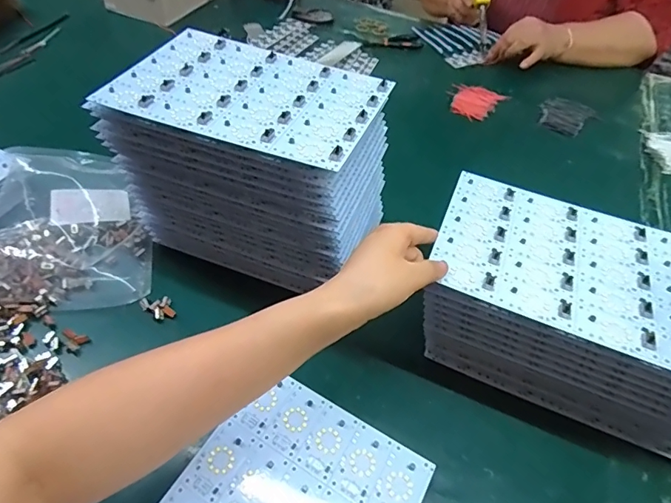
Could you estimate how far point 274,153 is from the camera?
35.7cm

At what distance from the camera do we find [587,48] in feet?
2.927

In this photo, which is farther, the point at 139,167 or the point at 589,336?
the point at 139,167

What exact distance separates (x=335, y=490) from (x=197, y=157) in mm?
298

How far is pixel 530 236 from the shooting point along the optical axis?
436mm

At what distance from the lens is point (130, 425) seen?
0.869ft

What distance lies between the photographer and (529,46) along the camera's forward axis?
849mm

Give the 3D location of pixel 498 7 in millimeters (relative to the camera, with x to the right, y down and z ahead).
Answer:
(351, -533, 1018)

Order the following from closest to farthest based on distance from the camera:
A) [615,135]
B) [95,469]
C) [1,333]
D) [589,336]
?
1. [95,469]
2. [589,336]
3. [1,333]
4. [615,135]

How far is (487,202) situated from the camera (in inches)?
18.19

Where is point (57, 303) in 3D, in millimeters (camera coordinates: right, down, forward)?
(-292, 55, 459)

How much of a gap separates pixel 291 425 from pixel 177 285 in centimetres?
21.4

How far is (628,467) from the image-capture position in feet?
1.384

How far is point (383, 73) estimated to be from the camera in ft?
2.803

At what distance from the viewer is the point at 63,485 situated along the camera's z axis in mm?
250

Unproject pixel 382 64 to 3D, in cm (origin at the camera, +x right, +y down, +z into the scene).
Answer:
(8.6, -35.4, 87.1)

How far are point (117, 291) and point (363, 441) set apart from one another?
0.291 meters

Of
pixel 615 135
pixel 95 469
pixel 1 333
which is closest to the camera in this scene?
pixel 95 469

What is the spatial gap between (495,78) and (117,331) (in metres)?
0.800

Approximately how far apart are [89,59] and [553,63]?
35.16 inches

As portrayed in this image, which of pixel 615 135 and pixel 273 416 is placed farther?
pixel 615 135

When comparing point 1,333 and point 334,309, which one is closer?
point 334,309

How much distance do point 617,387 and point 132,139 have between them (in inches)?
18.44
